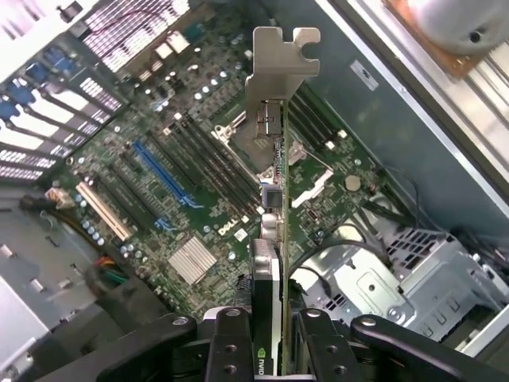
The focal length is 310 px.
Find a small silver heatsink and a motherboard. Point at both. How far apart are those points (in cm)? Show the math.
Small silver heatsink: pixel (192, 258), depth ≈ 37.6 cm
Motherboard: pixel (184, 184), depth ≈ 38.3 cm
Offset across the image ≈ 9.0 cm
Depth offset = 38.3 − 37.6 = 0.7 cm
Distance = √(offset across the image² + depth offset²) = √(9.0² + 0.7²) = 9.0 cm
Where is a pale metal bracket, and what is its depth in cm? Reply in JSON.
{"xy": [282, 59], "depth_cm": 11.9}
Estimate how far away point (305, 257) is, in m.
0.38
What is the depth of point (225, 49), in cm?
39.1
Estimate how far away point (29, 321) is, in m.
0.23
